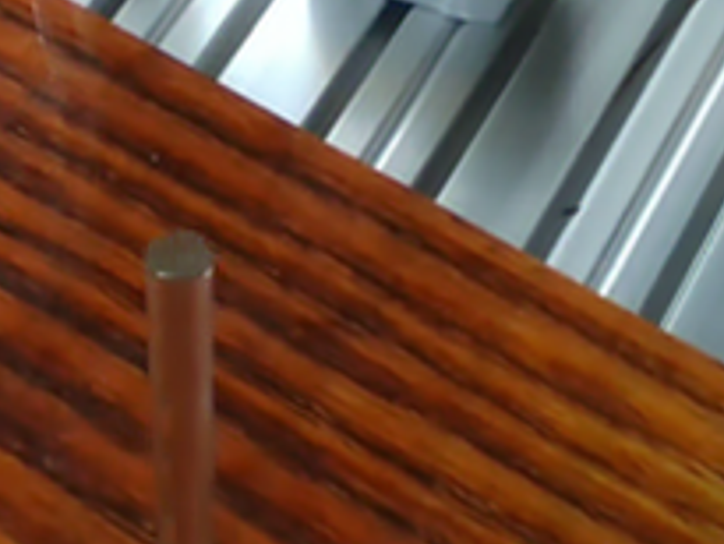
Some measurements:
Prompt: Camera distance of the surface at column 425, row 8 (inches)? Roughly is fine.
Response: 21

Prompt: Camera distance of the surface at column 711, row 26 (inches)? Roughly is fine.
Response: 21

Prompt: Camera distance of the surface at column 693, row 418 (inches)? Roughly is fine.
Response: 19

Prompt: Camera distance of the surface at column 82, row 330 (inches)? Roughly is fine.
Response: 18

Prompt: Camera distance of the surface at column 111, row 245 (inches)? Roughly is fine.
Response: 19

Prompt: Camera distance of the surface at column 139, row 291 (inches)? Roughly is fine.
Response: 19

